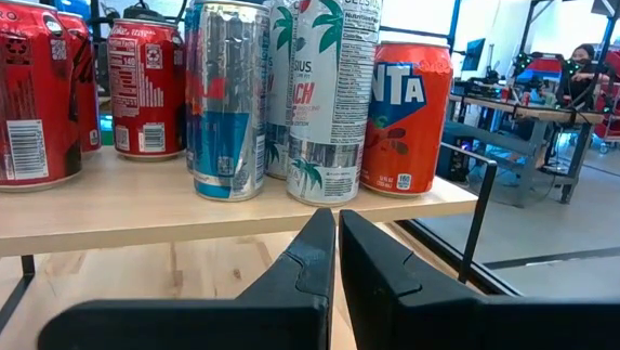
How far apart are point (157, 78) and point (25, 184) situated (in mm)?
128

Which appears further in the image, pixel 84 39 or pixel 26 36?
pixel 84 39

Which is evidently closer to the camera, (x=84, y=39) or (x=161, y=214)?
(x=161, y=214)

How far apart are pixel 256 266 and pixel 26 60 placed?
0.306 m

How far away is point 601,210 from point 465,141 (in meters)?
1.165

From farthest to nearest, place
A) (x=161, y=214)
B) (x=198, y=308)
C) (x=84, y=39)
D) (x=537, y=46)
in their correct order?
1. (x=537, y=46)
2. (x=84, y=39)
3. (x=161, y=214)
4. (x=198, y=308)

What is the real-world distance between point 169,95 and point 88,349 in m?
0.312

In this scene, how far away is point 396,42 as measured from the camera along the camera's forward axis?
0.276 m

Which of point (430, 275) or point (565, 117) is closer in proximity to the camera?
point (430, 275)

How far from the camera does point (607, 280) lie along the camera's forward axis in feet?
6.223

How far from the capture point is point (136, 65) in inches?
11.59

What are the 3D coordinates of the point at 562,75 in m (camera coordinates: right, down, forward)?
(2.095, -0.827, 2.861)

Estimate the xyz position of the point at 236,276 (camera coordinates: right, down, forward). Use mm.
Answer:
(-86, 119, 414)

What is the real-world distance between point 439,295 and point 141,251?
460mm

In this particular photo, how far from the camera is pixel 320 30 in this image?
0.223m

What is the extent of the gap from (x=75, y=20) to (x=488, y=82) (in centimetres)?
358.3

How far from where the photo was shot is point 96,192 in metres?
0.264

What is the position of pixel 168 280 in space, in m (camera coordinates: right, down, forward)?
(-0.162, 0.120, 0.402)

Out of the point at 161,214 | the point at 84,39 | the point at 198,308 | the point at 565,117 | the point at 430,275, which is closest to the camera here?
the point at 198,308

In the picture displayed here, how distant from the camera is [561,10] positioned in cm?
350.3

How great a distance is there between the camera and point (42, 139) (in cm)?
24.7

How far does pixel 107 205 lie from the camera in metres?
0.248

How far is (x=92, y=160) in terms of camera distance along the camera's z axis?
0.319 m
